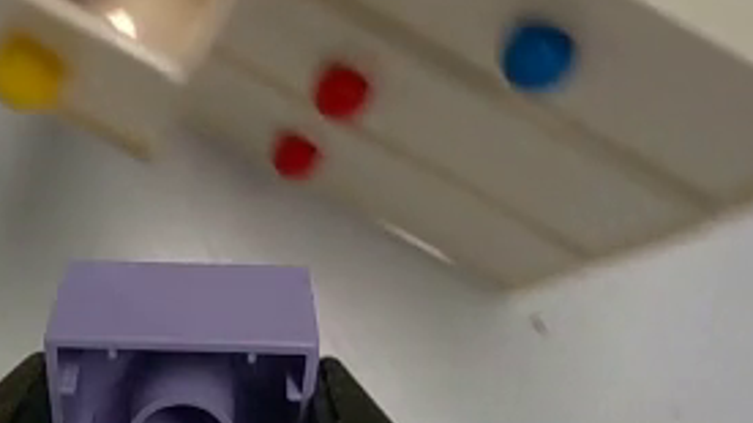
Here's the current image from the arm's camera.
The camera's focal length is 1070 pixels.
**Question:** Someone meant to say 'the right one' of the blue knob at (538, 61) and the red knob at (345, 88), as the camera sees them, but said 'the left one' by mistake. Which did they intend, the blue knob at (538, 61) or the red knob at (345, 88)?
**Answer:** the blue knob

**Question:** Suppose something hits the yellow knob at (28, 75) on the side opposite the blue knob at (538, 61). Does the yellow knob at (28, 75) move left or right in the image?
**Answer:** right

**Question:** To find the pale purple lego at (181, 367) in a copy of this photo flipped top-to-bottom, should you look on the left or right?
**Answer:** left

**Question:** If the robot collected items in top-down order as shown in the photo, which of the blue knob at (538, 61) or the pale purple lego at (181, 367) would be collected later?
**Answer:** the pale purple lego

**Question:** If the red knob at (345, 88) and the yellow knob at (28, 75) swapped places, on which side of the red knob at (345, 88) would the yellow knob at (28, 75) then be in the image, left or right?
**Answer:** right

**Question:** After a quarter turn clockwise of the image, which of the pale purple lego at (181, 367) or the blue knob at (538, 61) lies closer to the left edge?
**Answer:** the pale purple lego

